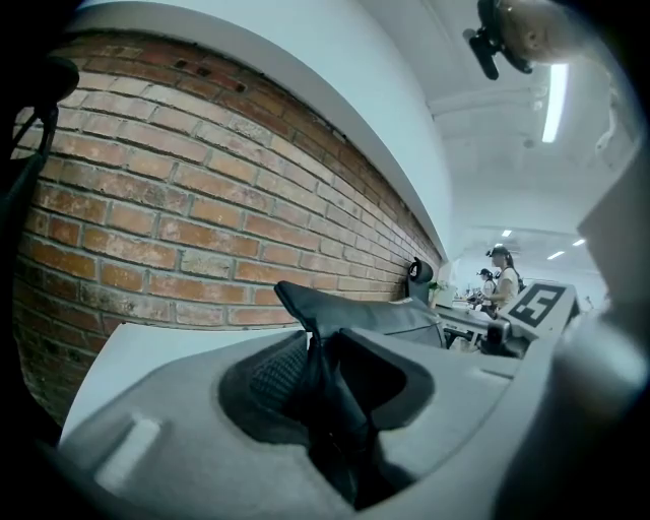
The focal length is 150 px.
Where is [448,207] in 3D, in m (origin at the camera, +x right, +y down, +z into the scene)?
(1.516, -0.620, 1.533)

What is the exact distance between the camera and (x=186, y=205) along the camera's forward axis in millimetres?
244

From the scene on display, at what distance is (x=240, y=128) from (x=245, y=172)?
0.393 ft

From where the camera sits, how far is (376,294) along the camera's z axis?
791mm

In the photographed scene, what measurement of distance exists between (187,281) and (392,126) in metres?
0.84

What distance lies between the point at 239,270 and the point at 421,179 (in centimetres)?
98.4

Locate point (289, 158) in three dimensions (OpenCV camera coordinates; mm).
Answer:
(-99, -281, 384)

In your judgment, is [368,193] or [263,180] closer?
[263,180]

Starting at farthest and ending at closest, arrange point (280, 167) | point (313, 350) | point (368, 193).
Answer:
point (368, 193), point (280, 167), point (313, 350)

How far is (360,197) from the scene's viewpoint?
60.3 cm

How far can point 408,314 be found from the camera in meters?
0.18

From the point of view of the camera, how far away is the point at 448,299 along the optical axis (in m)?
1.38

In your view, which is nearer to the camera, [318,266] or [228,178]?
[228,178]

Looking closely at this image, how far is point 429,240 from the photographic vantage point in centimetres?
148.1

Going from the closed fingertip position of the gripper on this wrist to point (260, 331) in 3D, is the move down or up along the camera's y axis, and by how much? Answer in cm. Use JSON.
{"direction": "down", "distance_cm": 15.3}

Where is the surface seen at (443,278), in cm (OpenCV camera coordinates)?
(206.5, 36.3, 227.3)

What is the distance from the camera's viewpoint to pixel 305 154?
413 mm

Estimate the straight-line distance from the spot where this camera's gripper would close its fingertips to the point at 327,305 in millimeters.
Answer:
19

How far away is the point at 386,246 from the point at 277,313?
2.127 feet

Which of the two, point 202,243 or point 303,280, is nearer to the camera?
point 202,243

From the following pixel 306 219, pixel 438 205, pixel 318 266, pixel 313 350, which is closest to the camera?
pixel 313 350

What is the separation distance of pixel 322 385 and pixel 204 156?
43.7 centimetres

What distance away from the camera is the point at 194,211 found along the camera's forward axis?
10.14 inches

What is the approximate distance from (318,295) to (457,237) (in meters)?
3.35

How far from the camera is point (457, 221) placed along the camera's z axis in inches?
88.38

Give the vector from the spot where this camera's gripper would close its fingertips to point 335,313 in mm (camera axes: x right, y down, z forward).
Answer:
(1, -9, 7)

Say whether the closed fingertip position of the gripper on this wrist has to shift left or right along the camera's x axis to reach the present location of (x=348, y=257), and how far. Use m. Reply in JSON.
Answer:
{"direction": "right", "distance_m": 0.087}
